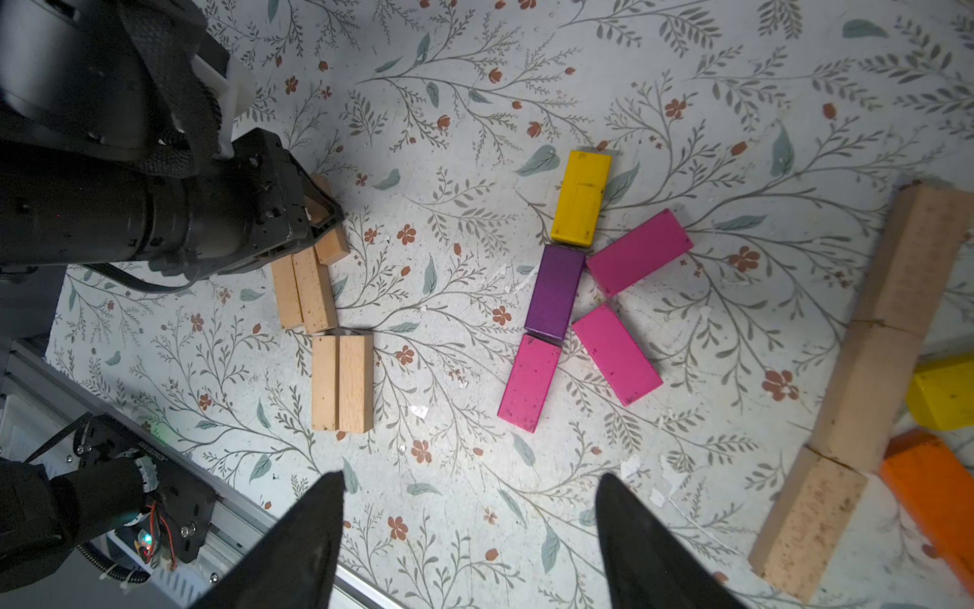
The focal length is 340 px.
Aligning the claw with the yellow block at column 582, row 199 in the gripper frame takes 7.5 cm right and 3.9 cm up.
Lining my fingers up with the purple block at column 554, row 293 takes a sideways move of 5.7 cm right.
The axial distance from the jaws to the magenta block at column 528, row 384 is 13.0 cm.
The range from the camera to the purple block at column 554, row 293 is 24.3 cm.
The left/right displacement of the magenta block at column 528, row 384 relative to the tool tip is 3.9 cm right.
